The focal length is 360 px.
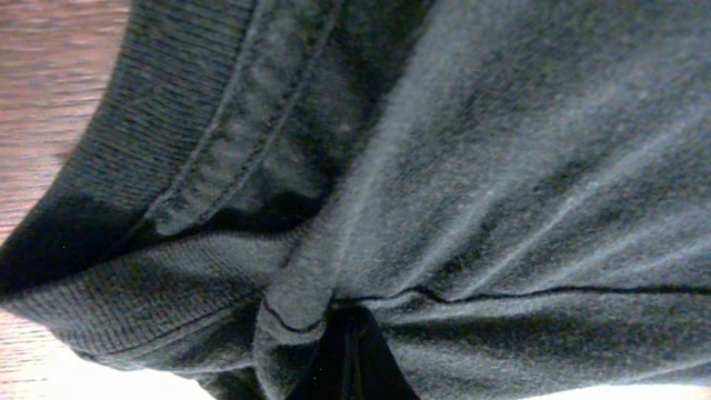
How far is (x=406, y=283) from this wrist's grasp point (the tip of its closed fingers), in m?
0.019

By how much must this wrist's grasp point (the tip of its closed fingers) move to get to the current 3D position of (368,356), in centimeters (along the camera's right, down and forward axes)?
(0.3, -0.4, -2.7)

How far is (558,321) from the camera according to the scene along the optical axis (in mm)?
112

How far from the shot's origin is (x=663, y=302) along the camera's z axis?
108 millimetres

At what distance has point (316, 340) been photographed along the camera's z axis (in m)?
0.104

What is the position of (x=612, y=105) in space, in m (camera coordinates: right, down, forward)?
(0.053, -0.020, 0.074)

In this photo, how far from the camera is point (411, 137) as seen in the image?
8.1 centimetres

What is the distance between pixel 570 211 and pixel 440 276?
0.037 m

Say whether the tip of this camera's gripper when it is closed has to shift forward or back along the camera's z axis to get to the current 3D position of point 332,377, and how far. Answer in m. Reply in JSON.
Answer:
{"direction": "back", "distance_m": 0.033}

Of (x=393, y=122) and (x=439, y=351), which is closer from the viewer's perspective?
(x=393, y=122)

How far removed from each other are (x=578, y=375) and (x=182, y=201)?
0.127 meters

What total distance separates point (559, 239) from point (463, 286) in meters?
0.028

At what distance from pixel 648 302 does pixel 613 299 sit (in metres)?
0.011

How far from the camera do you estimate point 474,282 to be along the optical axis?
0.327 ft

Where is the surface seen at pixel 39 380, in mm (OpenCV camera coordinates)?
(-117, 66, 132)

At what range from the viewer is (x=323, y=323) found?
0.335 ft

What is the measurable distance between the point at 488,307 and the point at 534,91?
6.4 centimetres

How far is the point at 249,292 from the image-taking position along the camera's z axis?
0.337 ft

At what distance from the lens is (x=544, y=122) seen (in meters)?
0.077

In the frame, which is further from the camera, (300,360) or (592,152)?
(300,360)

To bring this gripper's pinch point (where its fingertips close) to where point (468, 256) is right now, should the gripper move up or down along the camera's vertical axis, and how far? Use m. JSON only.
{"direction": "up", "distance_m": 0.019}

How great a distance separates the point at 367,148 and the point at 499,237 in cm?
4.3

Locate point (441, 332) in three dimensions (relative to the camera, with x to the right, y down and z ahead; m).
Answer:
(0.026, 0.041, 0.111)

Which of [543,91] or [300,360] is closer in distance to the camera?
[543,91]

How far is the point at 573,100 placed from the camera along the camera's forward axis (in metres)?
0.073
